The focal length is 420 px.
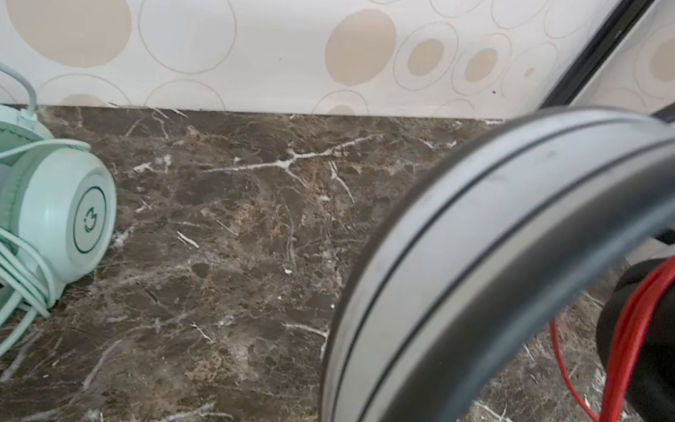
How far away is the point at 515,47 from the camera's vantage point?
67.8cm

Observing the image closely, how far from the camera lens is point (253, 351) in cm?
37.0

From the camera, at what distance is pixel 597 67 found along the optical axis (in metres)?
0.730

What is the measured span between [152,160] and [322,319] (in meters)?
0.249

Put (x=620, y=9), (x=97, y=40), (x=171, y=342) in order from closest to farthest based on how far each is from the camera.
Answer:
(x=171, y=342), (x=97, y=40), (x=620, y=9)

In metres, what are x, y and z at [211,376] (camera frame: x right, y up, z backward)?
(-0.105, -0.129, -0.345)

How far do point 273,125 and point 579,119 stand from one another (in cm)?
52.0

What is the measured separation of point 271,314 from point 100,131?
0.894 ft

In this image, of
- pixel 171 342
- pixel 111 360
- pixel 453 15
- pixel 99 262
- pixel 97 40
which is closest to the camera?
pixel 111 360

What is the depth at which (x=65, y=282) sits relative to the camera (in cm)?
32.3

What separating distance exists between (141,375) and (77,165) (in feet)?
0.519

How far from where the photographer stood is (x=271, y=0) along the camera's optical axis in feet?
1.605

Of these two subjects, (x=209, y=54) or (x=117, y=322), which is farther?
(x=209, y=54)

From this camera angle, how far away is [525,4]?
0.620 m

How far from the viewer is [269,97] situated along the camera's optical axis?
22.80 inches

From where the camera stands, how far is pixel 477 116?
768 millimetres

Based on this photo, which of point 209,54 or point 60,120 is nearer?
point 60,120

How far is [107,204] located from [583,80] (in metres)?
0.769

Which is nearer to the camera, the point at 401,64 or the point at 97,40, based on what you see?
the point at 97,40

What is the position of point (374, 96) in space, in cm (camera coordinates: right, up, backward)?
(5.6, 16.2, -64.9)

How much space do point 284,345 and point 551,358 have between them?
0.311 m

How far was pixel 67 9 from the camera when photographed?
1.380 ft

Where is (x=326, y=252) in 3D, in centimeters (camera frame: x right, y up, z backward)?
(-1.2, -4.4, -46.6)
